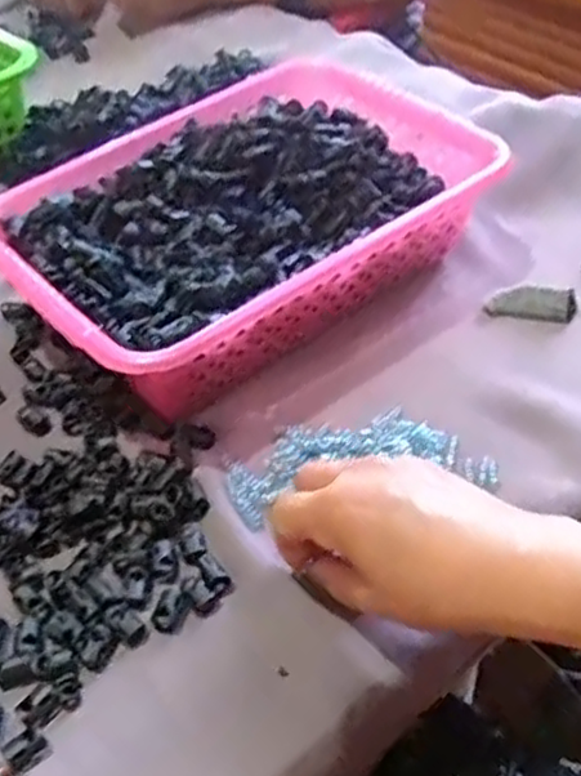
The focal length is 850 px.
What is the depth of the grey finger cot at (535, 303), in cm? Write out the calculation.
Endpoints: (485, 300), (577, 309)
True size ~ 6.1 cm
Size in pixels = sqrt((577 - 485)**2 + (309 - 300)**2) = 92 px
Depth = focal length * true size / size in pixels = 850 * 6.1 / 92 = 56.4 cm
